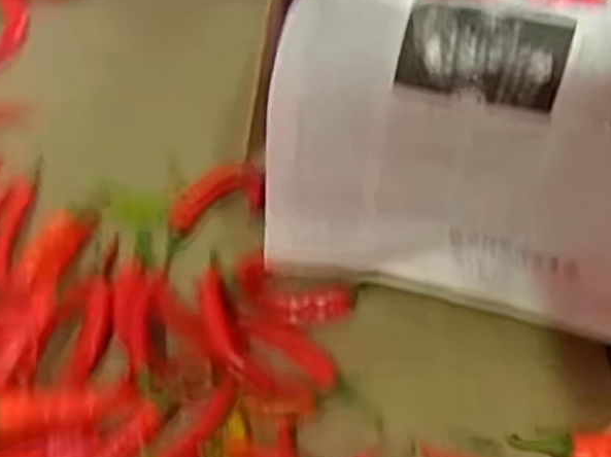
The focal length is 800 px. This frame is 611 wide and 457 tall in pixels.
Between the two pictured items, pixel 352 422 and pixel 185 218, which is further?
pixel 185 218

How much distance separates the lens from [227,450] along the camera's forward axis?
0.552 metres

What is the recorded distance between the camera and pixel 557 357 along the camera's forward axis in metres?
0.553

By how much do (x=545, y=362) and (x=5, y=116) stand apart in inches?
21.82

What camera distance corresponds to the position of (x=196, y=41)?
0.901 metres

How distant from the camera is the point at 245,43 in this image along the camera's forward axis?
910mm

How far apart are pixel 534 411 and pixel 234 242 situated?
27.1cm

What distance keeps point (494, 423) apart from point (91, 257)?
1.111ft

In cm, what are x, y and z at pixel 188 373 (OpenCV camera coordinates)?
(-8.2, 10.3, 58.3)

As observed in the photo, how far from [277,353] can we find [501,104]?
0.250 metres

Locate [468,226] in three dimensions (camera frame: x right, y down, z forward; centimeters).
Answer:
(10.5, -0.1, 51.0)

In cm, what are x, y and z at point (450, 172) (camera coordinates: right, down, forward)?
(8.9, -3.4, 48.5)

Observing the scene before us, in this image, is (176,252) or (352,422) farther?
(176,252)

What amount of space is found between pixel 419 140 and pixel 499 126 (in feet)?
0.159

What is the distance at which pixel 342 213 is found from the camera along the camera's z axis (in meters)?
0.521

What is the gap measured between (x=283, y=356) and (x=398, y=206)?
14.7 cm

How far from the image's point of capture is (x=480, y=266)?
20.60 inches

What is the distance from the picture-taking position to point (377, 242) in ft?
1.742

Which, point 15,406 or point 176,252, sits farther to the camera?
point 176,252

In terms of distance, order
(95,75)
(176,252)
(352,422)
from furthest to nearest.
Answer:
(95,75)
(176,252)
(352,422)

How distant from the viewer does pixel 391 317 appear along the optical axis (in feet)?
1.878

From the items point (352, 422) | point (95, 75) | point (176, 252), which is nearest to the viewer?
point (352, 422)

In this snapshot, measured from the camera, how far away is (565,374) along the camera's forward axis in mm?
548
